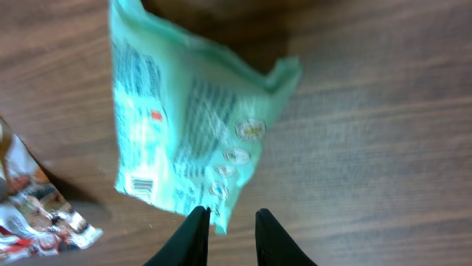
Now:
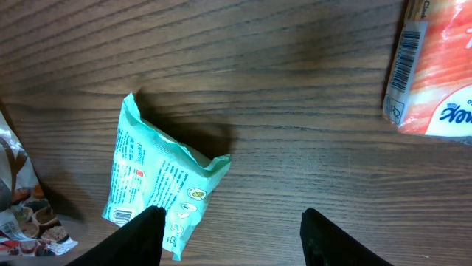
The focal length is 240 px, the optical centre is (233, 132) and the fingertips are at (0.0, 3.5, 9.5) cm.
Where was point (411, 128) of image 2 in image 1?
out of view
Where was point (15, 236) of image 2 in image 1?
[23, 231]
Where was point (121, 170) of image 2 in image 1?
[128, 115]
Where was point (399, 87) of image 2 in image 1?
out of view
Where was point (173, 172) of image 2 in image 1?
[211, 98]
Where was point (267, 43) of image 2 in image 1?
out of view
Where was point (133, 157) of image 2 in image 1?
[142, 87]
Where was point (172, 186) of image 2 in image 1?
[210, 123]
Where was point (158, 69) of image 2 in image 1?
out of view
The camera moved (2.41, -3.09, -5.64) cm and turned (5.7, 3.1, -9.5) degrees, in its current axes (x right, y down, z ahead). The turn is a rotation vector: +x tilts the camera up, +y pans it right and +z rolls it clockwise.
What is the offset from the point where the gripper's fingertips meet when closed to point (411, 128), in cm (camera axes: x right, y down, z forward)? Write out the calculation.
Match in image 1: out of view, so can't triangulate
Estimated depth ≈ 10.8 cm
Right of the camera = (x − centre x) × depth ÷ focal length = (411 − 233) × 10.8 ÷ 240 = 8.0 cm
Down from the camera = (y − centre y) × depth ÷ focal length = (128 − 132) × 10.8 ÷ 240 = -0.2 cm
From the fingertips = (right, down, depth) − fingertips = (8.0, -0.2, 10.8) − (0.0, 3.5, 9.5) = (8.0, -3.7, 1.3) cm
Between the fingers? no
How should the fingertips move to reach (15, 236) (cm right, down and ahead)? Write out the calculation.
Match in image 1: (23, 231)
Lens distortion: small
Without the rotation = (23, 231) rotated by (-5.7, -3.1, 9.5) degrees = (-28, 225)
Parallax in x = -28 − 15 = -43 px
Pixels from centre = -28 − 233 = -261 px
Depth = (focal length × move right − pixels from centre × move ahead) ÷ parallax = (240 × 2.41 − (-261) × (-5.64)) ÷ (-43) = (578.4 − 1472.04) ÷ (-43) = -893.64 ÷ (-43) = 20.8 cm
Right of the camera ≈ -19.1 cm
Down from the camera ≈ 9.1 cm
From the fingertips = (right, down, depth) − fingertips = (-19.1, 9.1, 20.8) − (0.0, 3.5, 9.5) = (-19.1, 5.6, 11.3) cm
Between the fingers? no
